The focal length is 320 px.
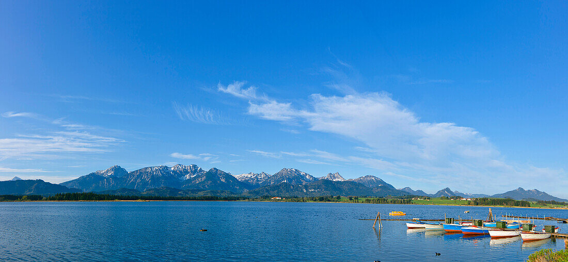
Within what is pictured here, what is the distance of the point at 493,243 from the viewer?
79.2 metres

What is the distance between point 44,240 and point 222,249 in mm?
42777

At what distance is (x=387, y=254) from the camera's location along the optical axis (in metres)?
62.6

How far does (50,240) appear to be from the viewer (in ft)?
241

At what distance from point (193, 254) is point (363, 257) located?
31.5 m

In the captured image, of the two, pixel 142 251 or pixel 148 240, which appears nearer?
pixel 142 251

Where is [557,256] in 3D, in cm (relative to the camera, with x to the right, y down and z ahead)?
(3349, 1537, 3928)

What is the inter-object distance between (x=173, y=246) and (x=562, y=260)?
64554 millimetres

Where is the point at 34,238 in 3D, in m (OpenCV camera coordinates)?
(-59.65, 25.65, 76.94)

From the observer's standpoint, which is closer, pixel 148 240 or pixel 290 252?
pixel 290 252

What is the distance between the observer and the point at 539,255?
41.4 metres

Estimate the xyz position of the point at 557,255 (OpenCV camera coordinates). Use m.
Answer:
(33.93, 15.47, 39.88)

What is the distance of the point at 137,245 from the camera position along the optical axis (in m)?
68.6

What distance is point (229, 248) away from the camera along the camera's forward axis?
67.2 m

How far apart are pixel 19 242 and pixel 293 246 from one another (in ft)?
197

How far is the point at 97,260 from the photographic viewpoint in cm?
5334

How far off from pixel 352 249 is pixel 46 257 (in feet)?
184

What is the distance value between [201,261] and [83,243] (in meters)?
34.2

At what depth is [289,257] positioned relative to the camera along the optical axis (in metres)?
59.0

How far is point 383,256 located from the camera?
197 feet

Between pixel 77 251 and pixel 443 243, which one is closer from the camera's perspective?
pixel 77 251
